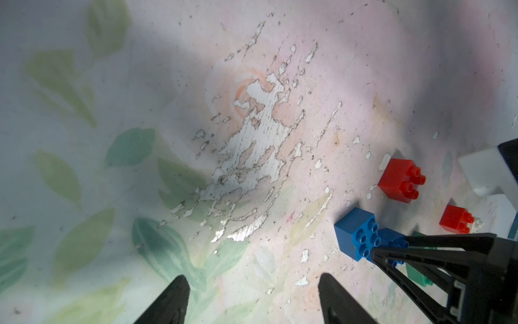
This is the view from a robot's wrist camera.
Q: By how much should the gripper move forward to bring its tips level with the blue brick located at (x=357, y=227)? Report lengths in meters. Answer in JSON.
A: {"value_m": 0.059}
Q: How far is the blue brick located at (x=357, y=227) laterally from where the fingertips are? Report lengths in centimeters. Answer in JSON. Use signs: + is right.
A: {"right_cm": 9.1}
